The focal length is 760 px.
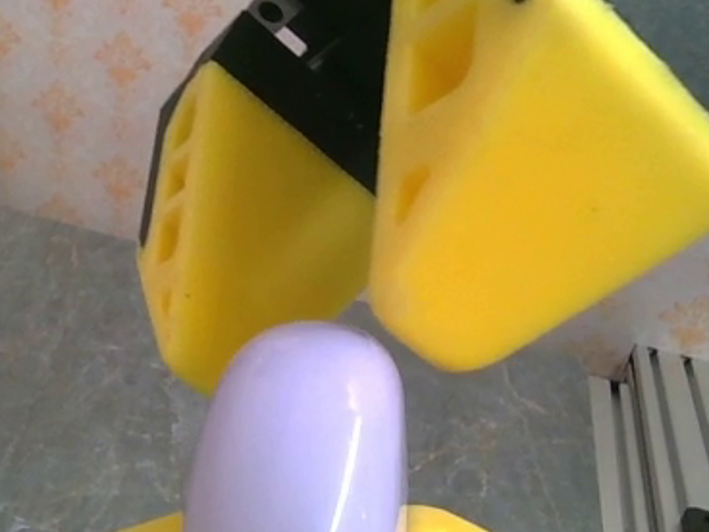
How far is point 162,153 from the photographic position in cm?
15.2

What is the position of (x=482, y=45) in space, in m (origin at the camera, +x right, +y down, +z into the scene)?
(0.013, -0.022, 0.076)

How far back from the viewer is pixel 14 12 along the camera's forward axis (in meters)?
0.722

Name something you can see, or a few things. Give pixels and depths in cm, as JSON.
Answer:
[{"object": "lavender charging case", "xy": [295, 463], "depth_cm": 6.4}]

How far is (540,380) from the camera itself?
64.0 centimetres

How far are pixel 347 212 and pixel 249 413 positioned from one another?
8.9 centimetres

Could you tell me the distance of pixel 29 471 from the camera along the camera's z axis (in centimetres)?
44.9

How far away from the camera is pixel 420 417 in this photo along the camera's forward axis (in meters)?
0.569

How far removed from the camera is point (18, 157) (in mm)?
792

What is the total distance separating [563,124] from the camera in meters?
0.074

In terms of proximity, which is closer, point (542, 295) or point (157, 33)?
point (542, 295)

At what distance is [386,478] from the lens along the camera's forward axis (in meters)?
0.068

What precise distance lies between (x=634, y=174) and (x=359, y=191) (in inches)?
3.30

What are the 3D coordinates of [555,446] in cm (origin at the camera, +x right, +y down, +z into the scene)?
(14.6, 13.2, 56.8)

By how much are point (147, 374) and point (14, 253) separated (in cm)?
21.9

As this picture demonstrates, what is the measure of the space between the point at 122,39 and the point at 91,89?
0.065 m

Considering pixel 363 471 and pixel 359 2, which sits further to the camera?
pixel 359 2

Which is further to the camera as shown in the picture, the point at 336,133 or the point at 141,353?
the point at 141,353
